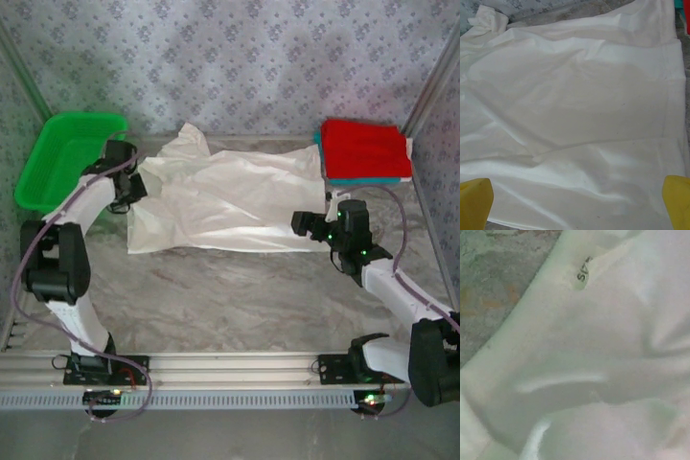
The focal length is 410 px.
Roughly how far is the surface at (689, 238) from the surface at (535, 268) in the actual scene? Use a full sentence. A string stretched from the surface at (689, 238) to the surface at (535, 268) would measure 7.5 cm.
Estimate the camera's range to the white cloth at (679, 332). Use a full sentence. In camera coordinates, the white cloth at (679, 332) has a depth of 19.6 cm.
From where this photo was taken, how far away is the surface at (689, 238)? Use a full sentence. The distance between the lens and the surface at (689, 238) is 20.1 cm.
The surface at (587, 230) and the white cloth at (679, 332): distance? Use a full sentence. The distance from the surface at (587, 230) to the white cloth at (679, 332) is 6.4 cm.
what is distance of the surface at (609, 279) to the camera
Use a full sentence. The surface at (609, 279) appears at a camera distance of 19.3 cm.
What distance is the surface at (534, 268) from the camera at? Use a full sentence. The surface at (534, 268) sits 18.8 cm from the camera.
